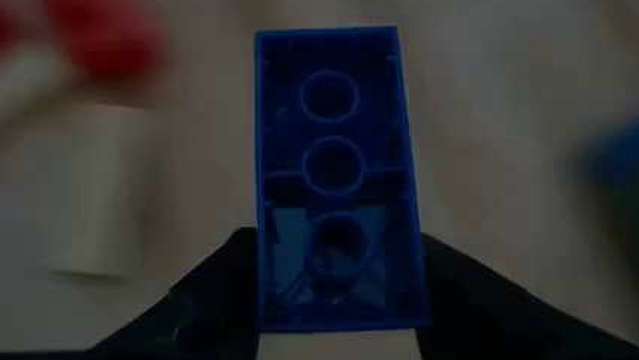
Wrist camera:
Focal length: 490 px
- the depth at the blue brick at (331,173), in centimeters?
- About 9.7cm.
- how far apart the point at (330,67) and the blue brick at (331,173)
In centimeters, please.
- Approximately 2.3cm.
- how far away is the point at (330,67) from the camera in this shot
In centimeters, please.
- Around 10.2cm.
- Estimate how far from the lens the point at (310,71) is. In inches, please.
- Somewhere near 4.0in.
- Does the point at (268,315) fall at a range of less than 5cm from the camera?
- no
